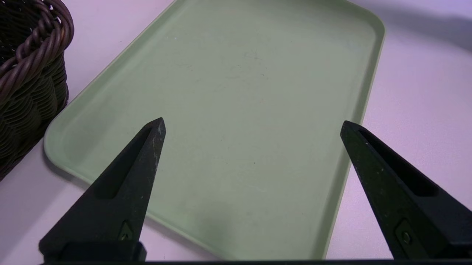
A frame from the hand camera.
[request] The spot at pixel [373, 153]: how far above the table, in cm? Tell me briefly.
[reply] Measured up from the table, the spot at pixel [373, 153] is at 14.2 cm.
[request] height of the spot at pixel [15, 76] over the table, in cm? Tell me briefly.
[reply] Measured up from the table, the spot at pixel [15, 76] is at 9.9 cm.
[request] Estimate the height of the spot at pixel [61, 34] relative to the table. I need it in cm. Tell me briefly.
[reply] Measured up from the table, the spot at pixel [61, 34] is at 9.7 cm.
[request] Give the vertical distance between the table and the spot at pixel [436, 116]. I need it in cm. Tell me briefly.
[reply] Relative to the table, the height of the spot at pixel [436, 116] is 0.0 cm.
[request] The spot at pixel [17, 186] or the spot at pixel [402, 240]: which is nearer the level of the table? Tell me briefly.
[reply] The one that's lower is the spot at pixel [17, 186].
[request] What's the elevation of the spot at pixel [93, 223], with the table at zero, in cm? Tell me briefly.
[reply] The spot at pixel [93, 223] is 15.1 cm above the table.
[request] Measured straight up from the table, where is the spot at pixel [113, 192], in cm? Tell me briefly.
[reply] The spot at pixel [113, 192] is 14.3 cm above the table.
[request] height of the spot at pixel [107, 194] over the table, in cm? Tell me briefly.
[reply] Relative to the table, the height of the spot at pixel [107, 194] is 14.4 cm.
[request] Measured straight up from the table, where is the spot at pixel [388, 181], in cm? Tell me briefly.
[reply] Relative to the table, the height of the spot at pixel [388, 181] is 14.7 cm.
